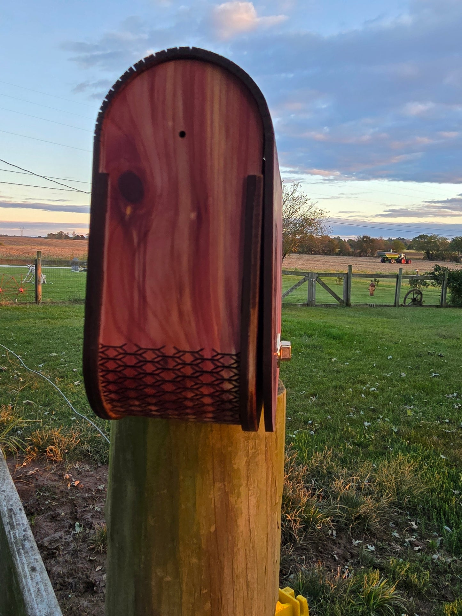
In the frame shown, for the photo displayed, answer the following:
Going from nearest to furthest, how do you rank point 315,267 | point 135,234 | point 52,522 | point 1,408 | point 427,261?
1. point 135,234
2. point 52,522
3. point 1,408
4. point 315,267
5. point 427,261

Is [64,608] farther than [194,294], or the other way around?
[64,608]

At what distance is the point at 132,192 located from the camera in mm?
810

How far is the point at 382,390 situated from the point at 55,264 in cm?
1429

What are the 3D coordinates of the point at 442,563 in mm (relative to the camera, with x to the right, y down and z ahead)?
(1240, 1496, 2654)

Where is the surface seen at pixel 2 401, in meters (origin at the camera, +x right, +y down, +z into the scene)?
(-2.40, 0.98, 4.77)

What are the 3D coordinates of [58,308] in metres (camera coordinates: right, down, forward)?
(-4.66, 0.02, 12.30)

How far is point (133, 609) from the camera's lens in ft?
4.15

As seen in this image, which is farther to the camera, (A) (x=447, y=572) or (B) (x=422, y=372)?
(B) (x=422, y=372)

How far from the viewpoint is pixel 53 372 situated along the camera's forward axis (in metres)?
6.00

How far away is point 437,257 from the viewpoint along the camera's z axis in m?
55.1

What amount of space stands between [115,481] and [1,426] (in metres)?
3.17

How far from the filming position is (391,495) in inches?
128

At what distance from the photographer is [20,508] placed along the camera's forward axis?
6.72ft

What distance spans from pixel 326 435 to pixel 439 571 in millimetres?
1709

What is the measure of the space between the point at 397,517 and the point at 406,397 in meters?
2.77

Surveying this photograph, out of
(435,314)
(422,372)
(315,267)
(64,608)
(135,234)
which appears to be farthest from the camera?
(315,267)

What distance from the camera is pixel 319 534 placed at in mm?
2844

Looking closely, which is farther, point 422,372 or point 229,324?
point 422,372

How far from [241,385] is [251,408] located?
0.07 meters

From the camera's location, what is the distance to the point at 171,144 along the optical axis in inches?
31.9

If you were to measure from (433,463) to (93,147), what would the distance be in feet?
12.7

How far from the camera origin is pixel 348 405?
5.23 meters
